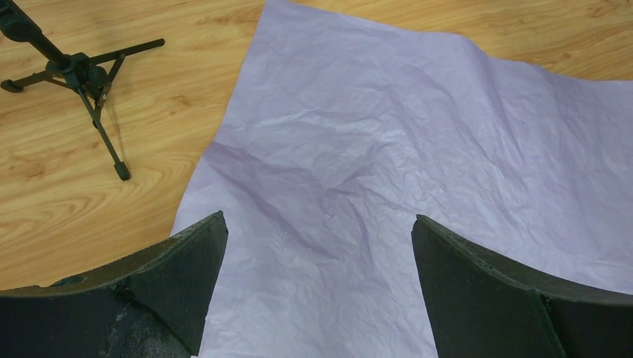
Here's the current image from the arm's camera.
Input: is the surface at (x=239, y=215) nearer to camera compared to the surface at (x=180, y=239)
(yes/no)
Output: no
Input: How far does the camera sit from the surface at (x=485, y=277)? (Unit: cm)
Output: ~8.4 centimetres
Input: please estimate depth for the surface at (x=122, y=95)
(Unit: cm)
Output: ~40.1 centimetres
